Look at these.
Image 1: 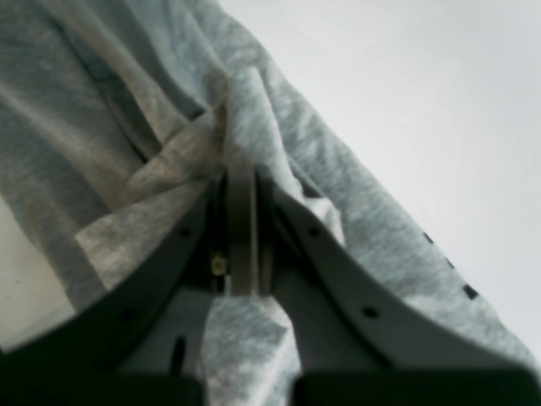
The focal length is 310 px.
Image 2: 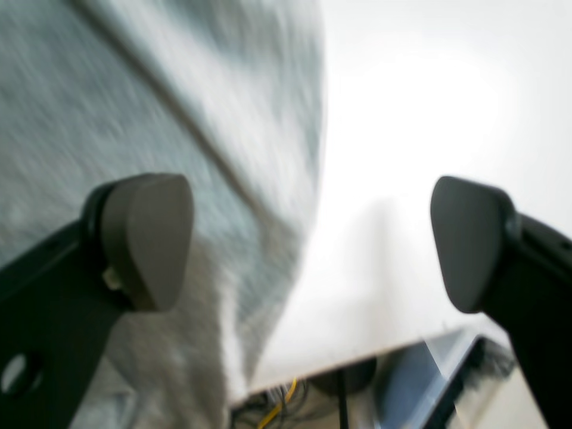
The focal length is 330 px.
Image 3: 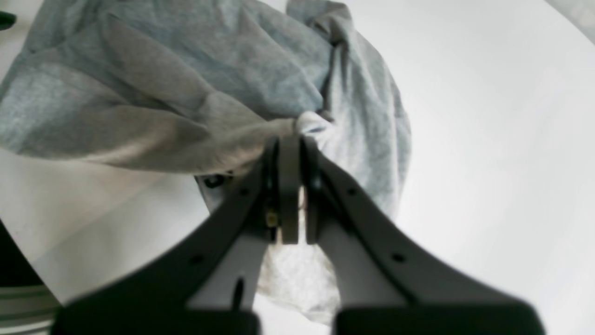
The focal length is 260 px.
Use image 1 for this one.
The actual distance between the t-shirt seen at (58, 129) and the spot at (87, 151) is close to 1.1 in.
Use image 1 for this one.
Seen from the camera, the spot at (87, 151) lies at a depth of 7.5 in.
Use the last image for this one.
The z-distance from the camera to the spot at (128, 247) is 10.9 in.
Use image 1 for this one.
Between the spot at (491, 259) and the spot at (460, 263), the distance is 0.7 in.
